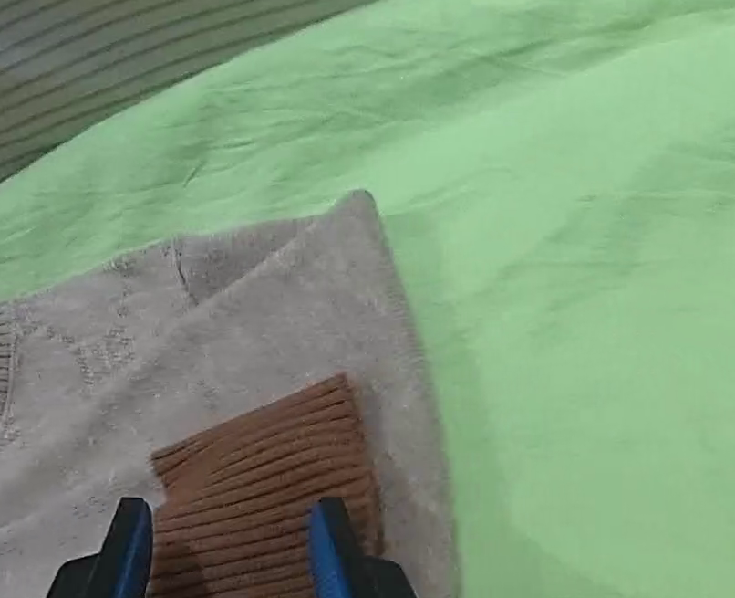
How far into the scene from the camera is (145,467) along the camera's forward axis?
0.489 feet

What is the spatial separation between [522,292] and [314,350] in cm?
6.6

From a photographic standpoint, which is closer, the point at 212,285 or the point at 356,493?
the point at 356,493

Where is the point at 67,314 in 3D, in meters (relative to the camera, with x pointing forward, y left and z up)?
(0.188, 0.111, -0.004)

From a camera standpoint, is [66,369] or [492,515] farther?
[66,369]

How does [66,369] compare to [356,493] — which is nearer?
[356,493]

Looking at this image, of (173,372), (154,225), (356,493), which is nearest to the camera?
(356,493)

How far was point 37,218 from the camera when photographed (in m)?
0.23

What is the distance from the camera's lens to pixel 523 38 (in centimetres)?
22.3

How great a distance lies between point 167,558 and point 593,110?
211mm

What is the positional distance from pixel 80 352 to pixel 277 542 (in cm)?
10.6

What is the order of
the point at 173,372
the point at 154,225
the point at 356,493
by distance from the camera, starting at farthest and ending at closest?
the point at 154,225 > the point at 173,372 > the point at 356,493

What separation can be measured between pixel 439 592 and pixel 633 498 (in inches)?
2.19

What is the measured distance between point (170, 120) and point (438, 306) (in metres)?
0.15

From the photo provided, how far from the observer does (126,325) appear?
18.1 cm

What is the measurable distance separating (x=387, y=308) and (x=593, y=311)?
62mm

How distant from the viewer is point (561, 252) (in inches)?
6.78

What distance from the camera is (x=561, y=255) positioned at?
0.565ft

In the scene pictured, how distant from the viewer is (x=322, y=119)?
0.23 meters

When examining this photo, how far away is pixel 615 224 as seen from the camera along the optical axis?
0.17 m

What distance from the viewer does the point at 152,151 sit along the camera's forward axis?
231 millimetres

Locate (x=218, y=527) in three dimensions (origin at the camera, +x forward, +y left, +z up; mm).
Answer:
(126, 35, -56)

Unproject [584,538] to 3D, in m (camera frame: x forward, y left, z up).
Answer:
(0.126, -0.058, -0.056)
